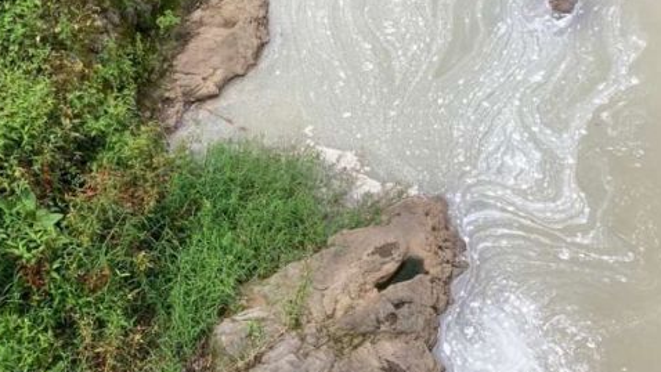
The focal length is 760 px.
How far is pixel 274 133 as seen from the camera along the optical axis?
18.4 ft

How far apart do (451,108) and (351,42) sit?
1.01m

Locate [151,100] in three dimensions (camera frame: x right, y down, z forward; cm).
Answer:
(-129, -62, 562)

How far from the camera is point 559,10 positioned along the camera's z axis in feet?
20.0

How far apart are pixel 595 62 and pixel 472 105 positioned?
109cm

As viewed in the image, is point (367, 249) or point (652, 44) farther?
point (652, 44)

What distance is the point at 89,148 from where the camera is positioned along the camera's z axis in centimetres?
494

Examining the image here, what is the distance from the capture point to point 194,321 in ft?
14.9

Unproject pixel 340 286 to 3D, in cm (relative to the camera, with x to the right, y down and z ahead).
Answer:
(7, 60, 459)

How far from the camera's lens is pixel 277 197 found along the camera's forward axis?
5034 mm

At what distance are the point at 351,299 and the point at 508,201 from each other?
1400mm

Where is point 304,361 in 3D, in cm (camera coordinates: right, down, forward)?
(-14, 97, 430)

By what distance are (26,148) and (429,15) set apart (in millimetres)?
3223

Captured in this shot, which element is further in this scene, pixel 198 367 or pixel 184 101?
pixel 184 101

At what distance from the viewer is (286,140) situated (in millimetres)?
5549

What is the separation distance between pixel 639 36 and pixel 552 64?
2.63ft

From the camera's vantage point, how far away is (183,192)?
4954 millimetres

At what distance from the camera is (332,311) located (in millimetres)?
4509

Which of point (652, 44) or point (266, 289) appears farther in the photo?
point (652, 44)

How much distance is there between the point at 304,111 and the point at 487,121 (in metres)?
1.36

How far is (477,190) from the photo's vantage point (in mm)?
5267
